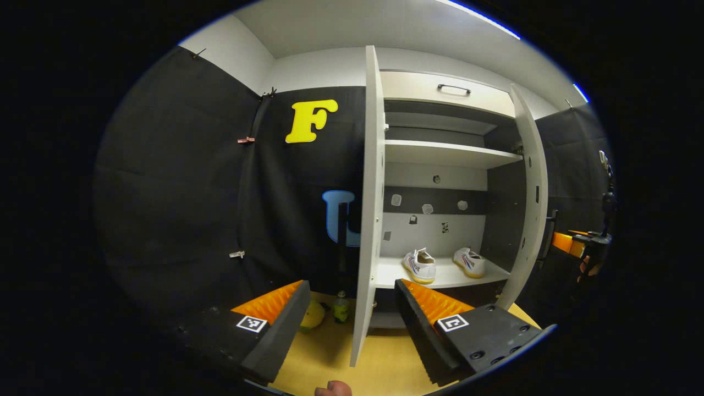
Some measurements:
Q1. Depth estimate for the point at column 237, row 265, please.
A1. 769 millimeters.

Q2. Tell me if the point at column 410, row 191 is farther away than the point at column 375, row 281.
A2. yes

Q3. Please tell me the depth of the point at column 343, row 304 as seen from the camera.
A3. 605 millimeters from the camera.

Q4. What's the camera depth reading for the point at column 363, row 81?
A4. Close to 855 millimeters.

